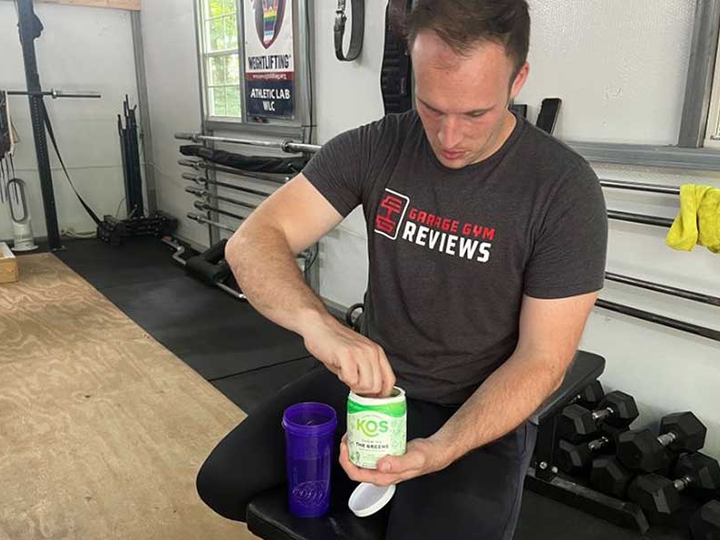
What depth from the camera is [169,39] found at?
4.87 m

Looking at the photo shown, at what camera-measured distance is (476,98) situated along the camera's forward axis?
1.08 metres

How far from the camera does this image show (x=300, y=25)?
3342 mm

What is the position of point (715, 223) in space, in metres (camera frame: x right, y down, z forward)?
(0.97, -0.13, 1.74)

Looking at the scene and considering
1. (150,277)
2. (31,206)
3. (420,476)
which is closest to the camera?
(420,476)

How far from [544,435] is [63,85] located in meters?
4.78

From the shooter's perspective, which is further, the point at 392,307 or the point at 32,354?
the point at 32,354

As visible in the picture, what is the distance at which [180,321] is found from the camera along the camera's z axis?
3449 mm

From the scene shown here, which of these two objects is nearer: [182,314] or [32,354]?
[32,354]

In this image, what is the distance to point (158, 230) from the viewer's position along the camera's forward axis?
536cm

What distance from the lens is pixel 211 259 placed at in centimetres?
392

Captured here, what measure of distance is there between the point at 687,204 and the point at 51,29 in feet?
16.3

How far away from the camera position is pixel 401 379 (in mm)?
1323

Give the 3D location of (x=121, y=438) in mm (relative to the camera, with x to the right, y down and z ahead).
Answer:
(-844, 596, 2238)

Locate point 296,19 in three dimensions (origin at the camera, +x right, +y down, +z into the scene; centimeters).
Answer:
(-34, -133, 337)

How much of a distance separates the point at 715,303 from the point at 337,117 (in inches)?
80.8

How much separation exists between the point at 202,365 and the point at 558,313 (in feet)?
6.78

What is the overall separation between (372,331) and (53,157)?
471cm

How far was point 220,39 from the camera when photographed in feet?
14.0

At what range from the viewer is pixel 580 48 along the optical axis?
2.08m

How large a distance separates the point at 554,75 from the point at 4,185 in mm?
4445

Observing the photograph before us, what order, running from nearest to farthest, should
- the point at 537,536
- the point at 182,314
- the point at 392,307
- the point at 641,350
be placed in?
the point at 392,307, the point at 537,536, the point at 641,350, the point at 182,314

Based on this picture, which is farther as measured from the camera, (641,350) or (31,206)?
(31,206)
